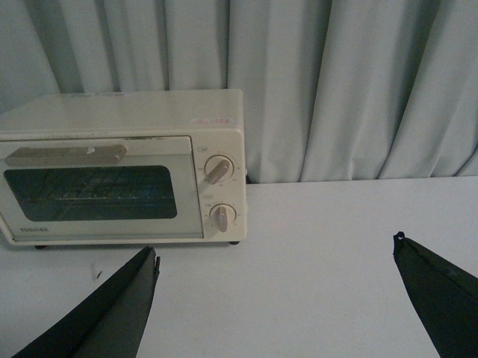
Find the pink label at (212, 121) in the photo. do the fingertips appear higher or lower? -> Lower.
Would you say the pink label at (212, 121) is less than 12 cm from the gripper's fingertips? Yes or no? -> No.
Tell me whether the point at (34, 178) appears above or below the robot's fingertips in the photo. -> Above.
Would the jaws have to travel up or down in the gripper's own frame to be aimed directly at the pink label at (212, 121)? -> Down.
